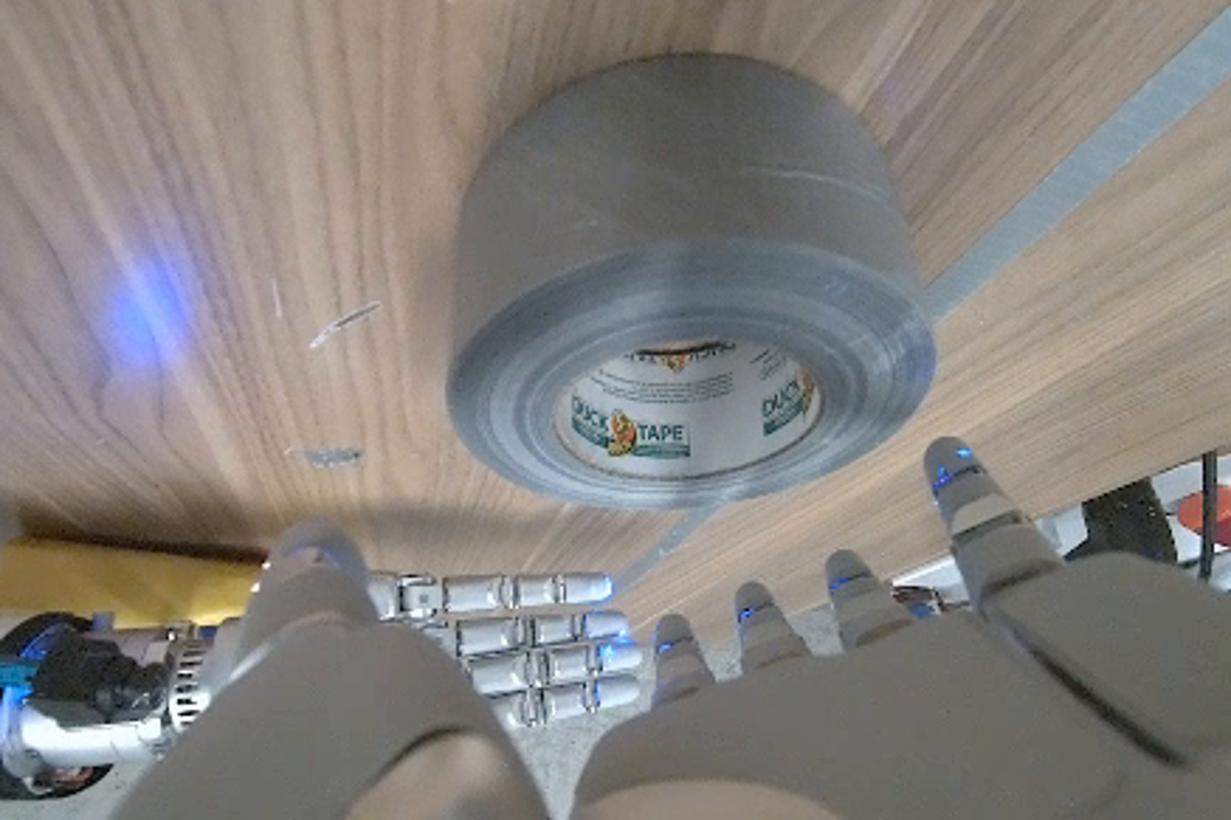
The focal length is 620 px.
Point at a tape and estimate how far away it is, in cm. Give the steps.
Location: (680, 314)
Edges: (458, 269), (928, 298)
Span in the image = sqrt((928 - 458)^2 + (298 - 269)^2) = 471 px
True span: about 11.2 cm
Distance from the camera = focal length * true span / span in the image = 620 * 11.2 / 471 = 14.7 cm
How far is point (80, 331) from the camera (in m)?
0.21
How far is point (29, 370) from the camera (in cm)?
22.7
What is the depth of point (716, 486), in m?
0.23
